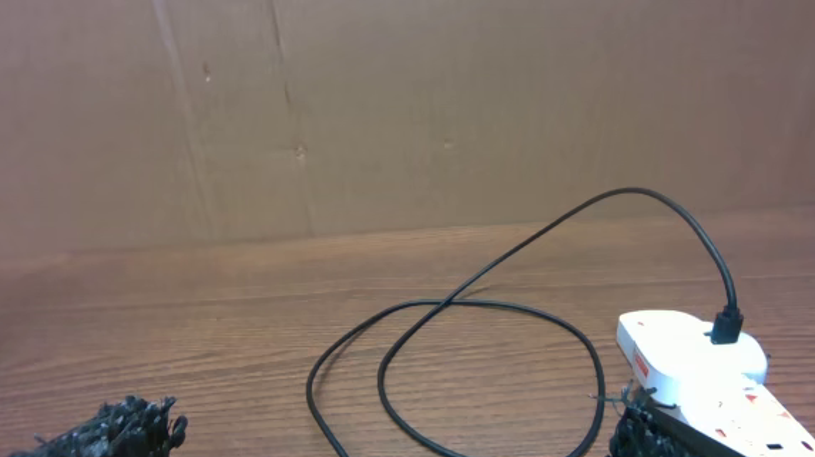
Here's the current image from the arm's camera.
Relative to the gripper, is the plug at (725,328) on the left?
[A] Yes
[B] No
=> [B]
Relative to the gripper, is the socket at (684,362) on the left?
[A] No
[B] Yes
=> [A]
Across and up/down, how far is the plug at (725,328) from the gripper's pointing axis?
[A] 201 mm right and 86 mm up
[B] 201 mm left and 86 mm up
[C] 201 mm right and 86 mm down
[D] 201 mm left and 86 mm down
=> [C]
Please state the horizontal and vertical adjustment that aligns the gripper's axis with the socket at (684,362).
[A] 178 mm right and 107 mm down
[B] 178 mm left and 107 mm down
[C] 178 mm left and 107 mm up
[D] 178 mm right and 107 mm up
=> [A]
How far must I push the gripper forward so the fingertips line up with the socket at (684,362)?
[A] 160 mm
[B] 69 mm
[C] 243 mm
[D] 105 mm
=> [A]
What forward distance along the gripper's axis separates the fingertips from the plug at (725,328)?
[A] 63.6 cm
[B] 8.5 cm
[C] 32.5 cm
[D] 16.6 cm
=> [D]
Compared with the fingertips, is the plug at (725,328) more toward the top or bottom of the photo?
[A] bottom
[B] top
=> [B]
